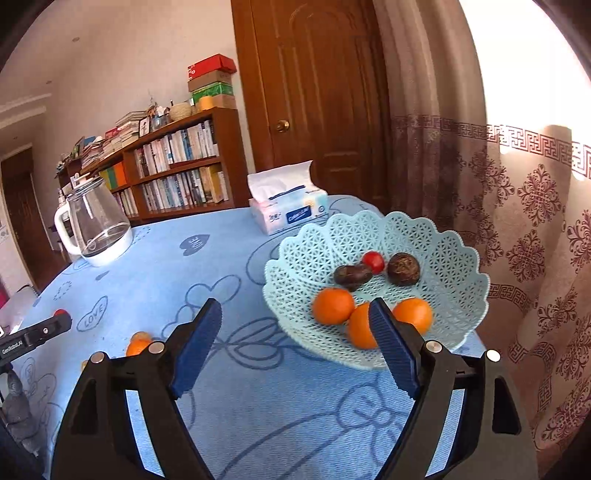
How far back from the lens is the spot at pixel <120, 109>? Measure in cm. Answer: About 114.5 centimeters.
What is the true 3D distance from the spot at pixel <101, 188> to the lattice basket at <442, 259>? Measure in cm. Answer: I'd say 63.2 centimeters.
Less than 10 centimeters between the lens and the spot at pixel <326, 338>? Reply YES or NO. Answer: NO.
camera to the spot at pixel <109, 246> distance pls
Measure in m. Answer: Its depth is about 0.379 meters.
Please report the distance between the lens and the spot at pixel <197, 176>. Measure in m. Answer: 1.198 meters.
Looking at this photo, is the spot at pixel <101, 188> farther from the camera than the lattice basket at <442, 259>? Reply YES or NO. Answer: YES.
